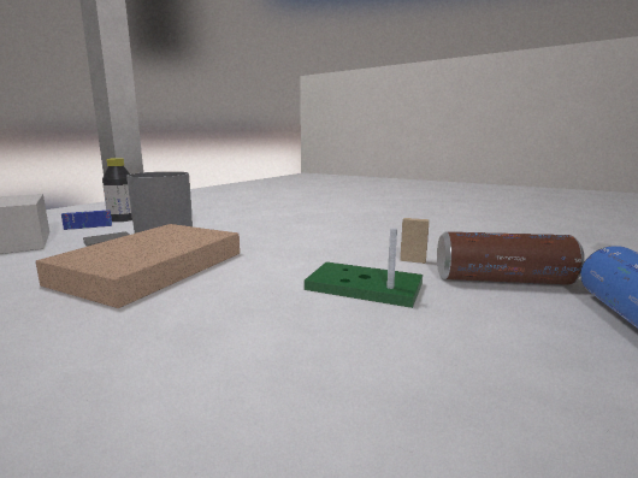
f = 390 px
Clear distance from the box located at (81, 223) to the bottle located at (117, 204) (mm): 24
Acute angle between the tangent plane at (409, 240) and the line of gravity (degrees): 0
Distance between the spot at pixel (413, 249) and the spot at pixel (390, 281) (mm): 126
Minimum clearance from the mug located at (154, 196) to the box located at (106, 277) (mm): 17
